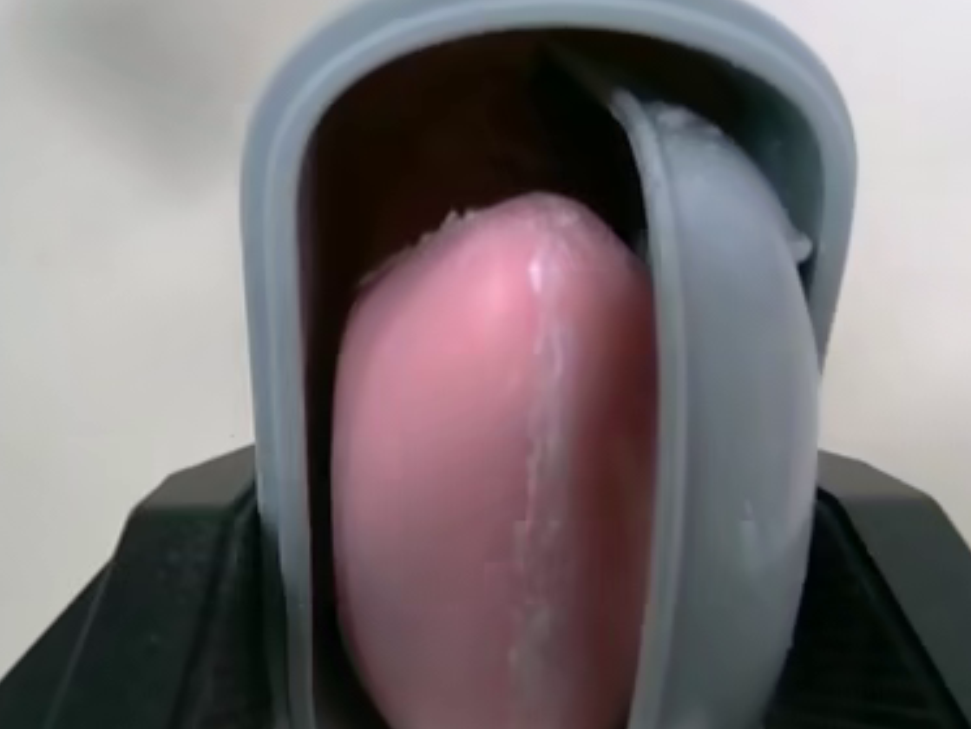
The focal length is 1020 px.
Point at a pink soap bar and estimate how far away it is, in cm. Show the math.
Location: (477, 498)
Opposite edges: (332, 495), (649, 511)
Apparent size = √((649 − 332)² + (511 − 495)²) = 317 px
Physical size ≈ 2.0 cm
Distance from the camera = focal length × physical size ÷ apparent size = 1020 × 2.0 ÷ 317 = 6.4 cm
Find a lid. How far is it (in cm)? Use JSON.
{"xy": [730, 446], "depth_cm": 5.9}
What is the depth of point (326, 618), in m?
0.07
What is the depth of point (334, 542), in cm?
6.8
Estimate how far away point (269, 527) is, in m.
0.07
